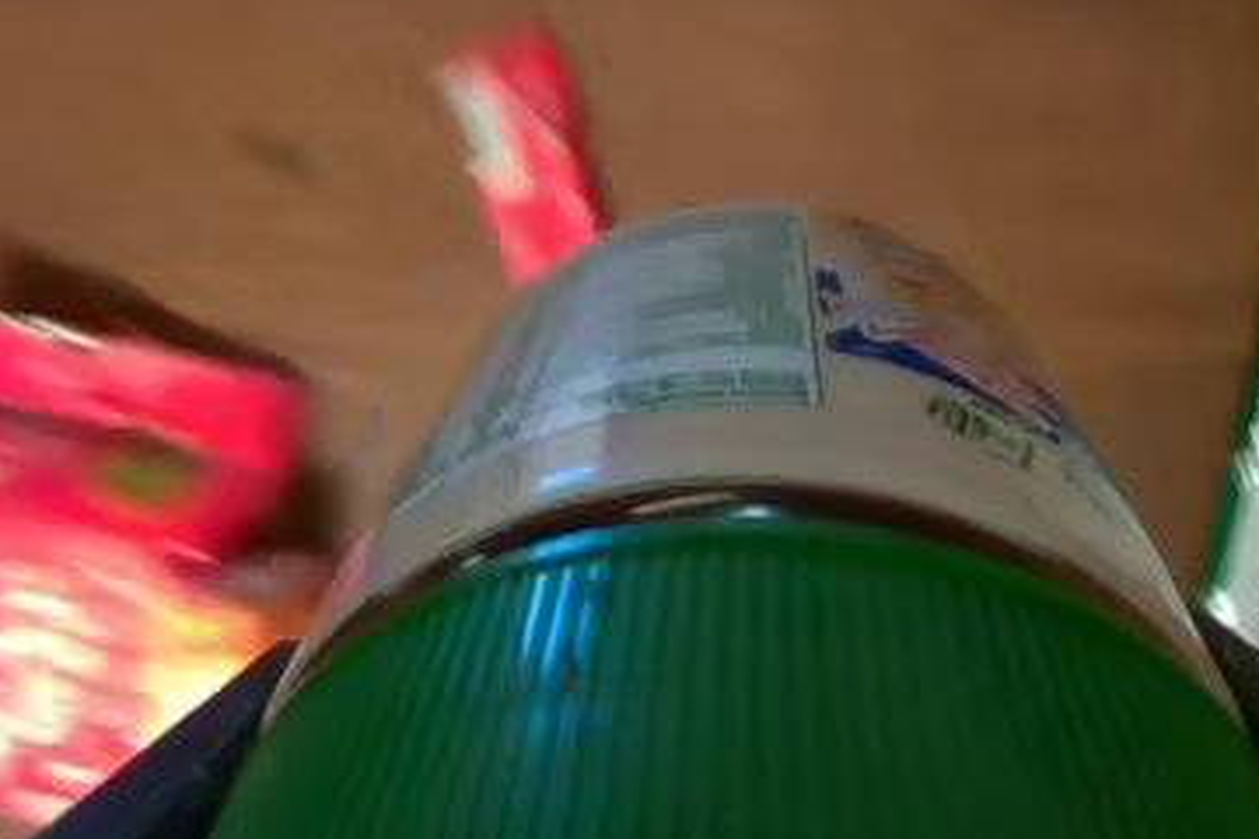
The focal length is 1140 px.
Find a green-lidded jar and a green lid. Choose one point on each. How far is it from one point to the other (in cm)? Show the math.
Green-lidded jar: at (750, 676), depth ≈ 5.4 cm
Green lid: at (704, 728), depth ≈ 5.1 cm
Difference across the image ≈ 0.3 cm
Depth difference = 5.4 - 5.1 = 0.3 cm
Total distance = √(difference across the image² + depth difference²) = √(0.3² + 0.3²) = 0.4 cm
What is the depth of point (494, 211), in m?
0.338
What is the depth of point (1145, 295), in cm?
31.9
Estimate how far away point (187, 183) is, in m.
0.348
